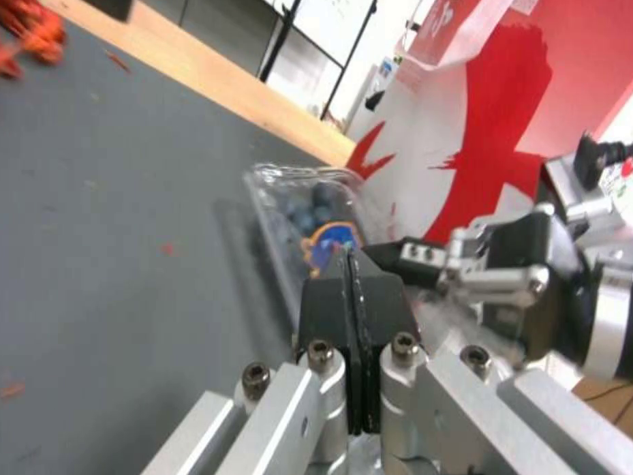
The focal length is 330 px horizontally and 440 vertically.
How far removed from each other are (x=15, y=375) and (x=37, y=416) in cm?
1.5

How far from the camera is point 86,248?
163 millimetres

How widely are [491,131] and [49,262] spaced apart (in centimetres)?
29.7

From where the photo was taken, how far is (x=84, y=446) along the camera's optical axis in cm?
11.2

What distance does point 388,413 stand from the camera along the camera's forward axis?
0.292 feet

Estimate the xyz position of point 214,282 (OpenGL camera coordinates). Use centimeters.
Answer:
(-6.2, -2.1, -20.1)

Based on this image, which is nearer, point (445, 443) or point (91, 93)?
point (445, 443)

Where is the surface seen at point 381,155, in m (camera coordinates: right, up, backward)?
(0.074, 0.070, -0.373)

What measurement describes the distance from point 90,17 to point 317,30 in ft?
7.643

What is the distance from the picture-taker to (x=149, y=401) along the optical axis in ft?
0.439

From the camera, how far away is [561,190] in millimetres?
187

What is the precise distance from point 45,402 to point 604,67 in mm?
323

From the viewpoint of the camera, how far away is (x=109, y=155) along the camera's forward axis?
0.720 feet

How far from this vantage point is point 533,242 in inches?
5.92

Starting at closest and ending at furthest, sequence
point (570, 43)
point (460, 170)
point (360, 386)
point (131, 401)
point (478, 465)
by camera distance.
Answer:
point (478, 465) < point (360, 386) < point (131, 401) < point (570, 43) < point (460, 170)

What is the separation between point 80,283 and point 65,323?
0.063 ft

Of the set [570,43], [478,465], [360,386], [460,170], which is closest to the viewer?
[478,465]

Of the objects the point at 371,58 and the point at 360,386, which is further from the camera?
the point at 371,58

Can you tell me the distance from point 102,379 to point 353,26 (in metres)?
2.770

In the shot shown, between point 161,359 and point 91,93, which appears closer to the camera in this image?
point 161,359

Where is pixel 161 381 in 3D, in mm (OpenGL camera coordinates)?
(-67, -47, -142)

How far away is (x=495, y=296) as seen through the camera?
0.536 feet

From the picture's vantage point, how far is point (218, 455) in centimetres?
7.2
